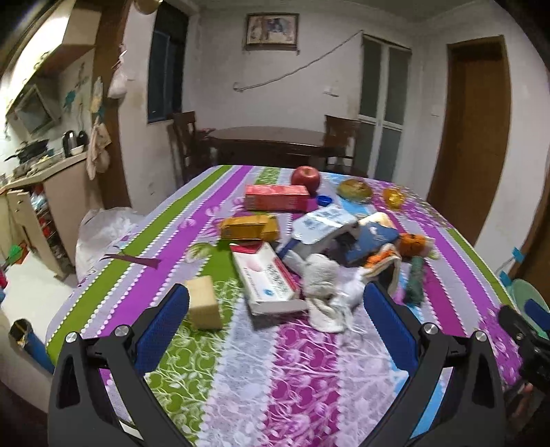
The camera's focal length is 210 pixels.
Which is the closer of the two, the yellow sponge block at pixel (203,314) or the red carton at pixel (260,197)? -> It looks like the yellow sponge block is nearer.
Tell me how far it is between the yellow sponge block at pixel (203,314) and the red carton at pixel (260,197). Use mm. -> About 284 mm.
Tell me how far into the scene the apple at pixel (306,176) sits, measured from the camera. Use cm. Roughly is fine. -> Somewhere near 50 cm.
